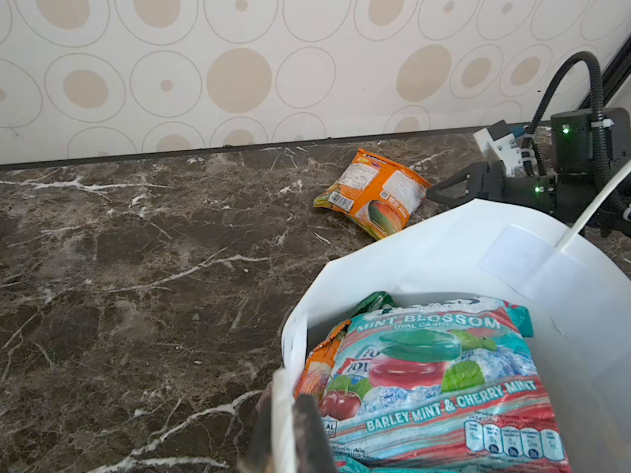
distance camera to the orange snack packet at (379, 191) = 57.7 centimeters.
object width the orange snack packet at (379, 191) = 11.6 centimeters.
